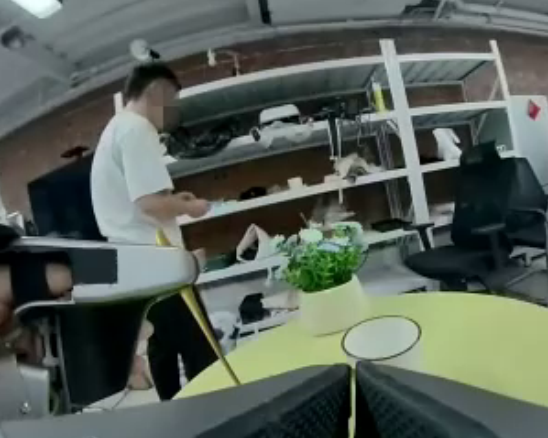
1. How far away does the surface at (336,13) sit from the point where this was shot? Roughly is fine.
Somewhere near 233 centimetres.
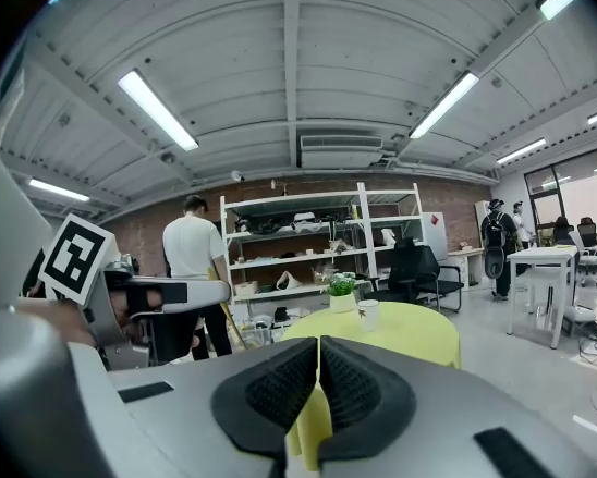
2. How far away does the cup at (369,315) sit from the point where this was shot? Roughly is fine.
Somewhere near 50 centimetres.
